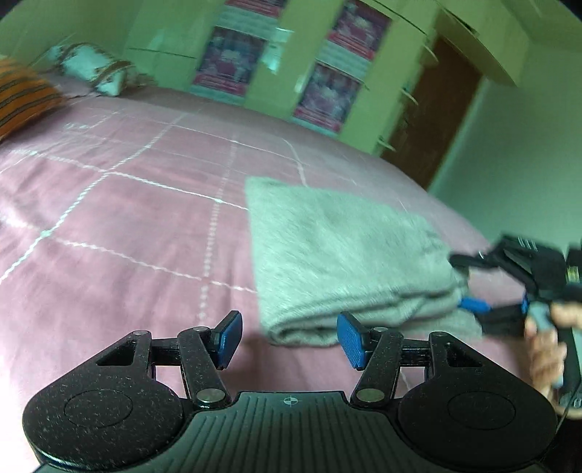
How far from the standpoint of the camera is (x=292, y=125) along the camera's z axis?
1.19 metres

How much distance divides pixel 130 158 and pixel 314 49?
181.1 cm

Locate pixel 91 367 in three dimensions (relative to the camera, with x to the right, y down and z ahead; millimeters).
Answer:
(-60, 35, 61)

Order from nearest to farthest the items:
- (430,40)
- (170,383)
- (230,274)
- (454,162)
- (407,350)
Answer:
(407,350) < (170,383) < (230,274) < (430,40) < (454,162)

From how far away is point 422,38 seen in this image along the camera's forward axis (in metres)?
1.50

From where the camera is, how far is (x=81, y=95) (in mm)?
503

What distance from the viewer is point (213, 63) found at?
1.48 meters

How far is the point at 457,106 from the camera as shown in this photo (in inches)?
91.11

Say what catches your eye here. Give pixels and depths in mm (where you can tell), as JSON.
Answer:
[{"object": "patterned cushion", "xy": [95, 66], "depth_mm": 544}, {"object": "brown door", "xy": [437, 109], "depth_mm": 2330}, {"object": "pink bedspread", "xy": [127, 226], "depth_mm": 216}, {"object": "orange striped pillow", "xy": [22, 95]}]

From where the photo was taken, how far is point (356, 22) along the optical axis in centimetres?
141.1

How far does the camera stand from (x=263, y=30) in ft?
4.57

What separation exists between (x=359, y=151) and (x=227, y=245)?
4.296 ft

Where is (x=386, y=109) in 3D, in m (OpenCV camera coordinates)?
(0.776, -1.154, 1.889)

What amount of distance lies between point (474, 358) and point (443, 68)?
3.17m

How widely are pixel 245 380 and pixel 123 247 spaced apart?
0.466 ft

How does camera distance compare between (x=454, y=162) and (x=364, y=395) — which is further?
(x=454, y=162)

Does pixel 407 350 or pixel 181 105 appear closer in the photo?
pixel 407 350

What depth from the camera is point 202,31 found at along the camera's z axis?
1313 mm
